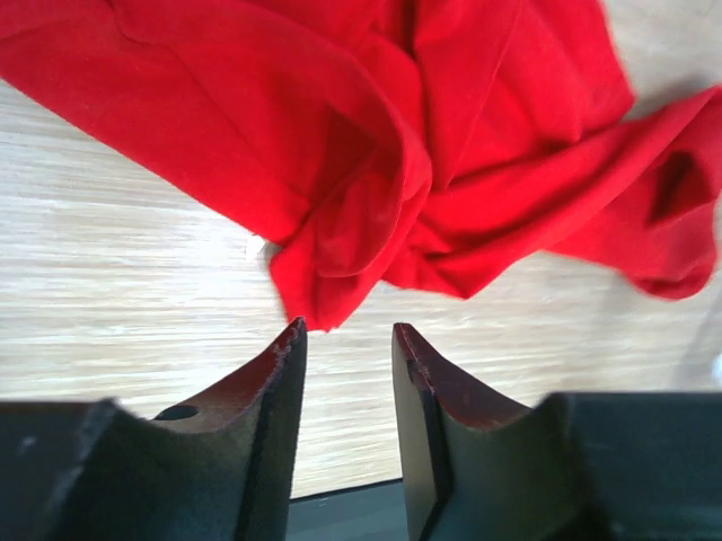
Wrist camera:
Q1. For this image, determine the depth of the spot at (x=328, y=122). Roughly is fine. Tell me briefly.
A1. Approximately 21 cm.

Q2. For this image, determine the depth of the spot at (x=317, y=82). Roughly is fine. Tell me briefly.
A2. Approximately 19 cm.

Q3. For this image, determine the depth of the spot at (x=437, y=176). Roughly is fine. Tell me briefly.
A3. Approximately 24 cm.

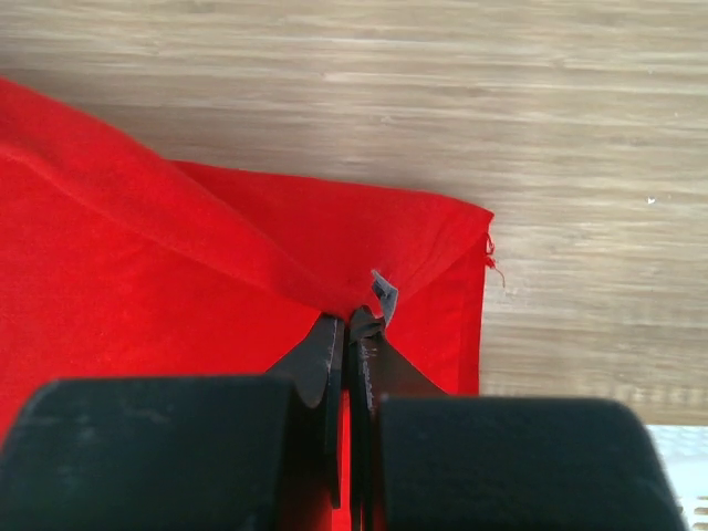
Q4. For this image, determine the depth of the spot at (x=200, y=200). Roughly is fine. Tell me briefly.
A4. Approximately 19 cm.

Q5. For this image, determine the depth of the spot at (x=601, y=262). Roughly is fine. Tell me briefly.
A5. Approximately 24 cm.

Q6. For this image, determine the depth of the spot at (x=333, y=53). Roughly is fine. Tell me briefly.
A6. Approximately 23 cm.

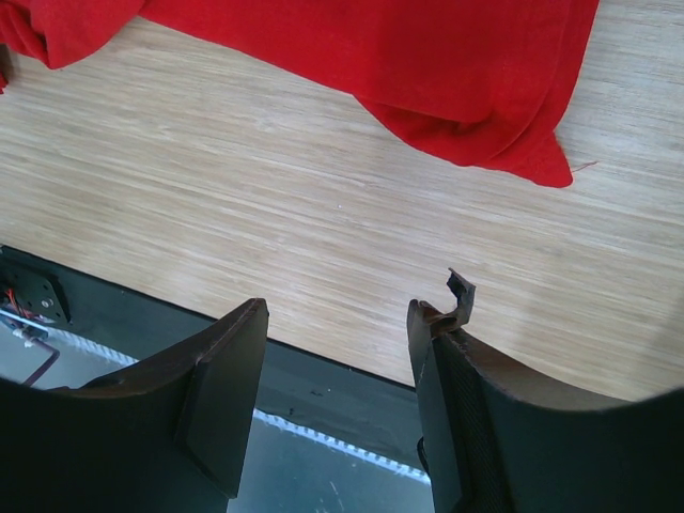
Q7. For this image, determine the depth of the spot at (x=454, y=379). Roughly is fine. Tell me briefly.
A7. Approximately 9 cm.

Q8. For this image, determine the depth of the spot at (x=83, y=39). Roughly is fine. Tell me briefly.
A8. Approximately 22 cm.

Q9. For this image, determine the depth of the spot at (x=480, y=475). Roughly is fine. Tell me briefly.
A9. Approximately 7 cm.

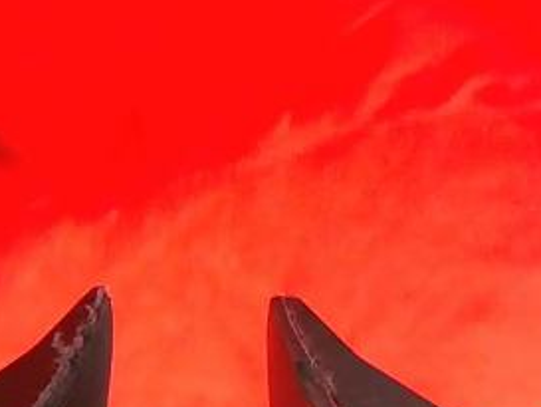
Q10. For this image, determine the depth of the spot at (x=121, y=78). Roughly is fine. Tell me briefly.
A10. Approximately 17 cm.

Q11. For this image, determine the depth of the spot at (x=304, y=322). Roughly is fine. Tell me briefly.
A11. Approximately 13 cm.

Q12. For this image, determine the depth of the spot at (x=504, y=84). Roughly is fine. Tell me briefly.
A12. Approximately 20 cm.

